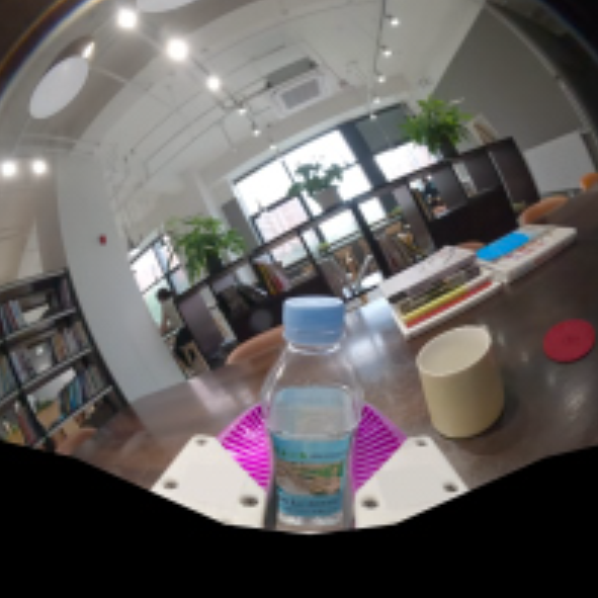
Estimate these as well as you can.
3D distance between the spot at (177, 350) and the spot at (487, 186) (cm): 388
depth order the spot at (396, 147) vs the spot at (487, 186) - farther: spot at (396, 147)
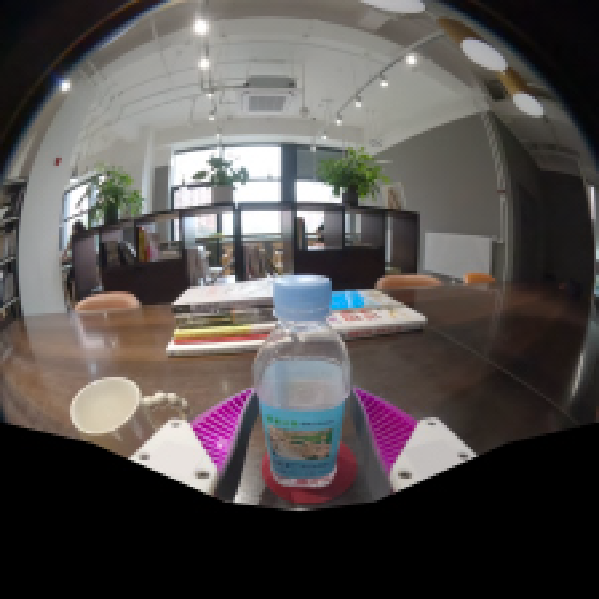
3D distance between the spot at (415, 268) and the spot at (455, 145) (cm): 299
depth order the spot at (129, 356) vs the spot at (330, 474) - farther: spot at (129, 356)
